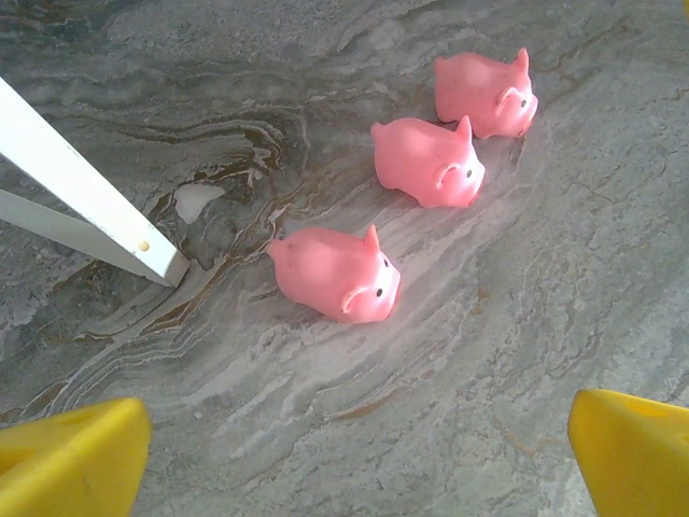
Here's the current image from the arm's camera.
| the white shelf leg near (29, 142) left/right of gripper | Left |
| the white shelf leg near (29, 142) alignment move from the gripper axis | Left by 70 mm, up by 56 mm |
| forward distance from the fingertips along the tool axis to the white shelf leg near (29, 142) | 22 mm |
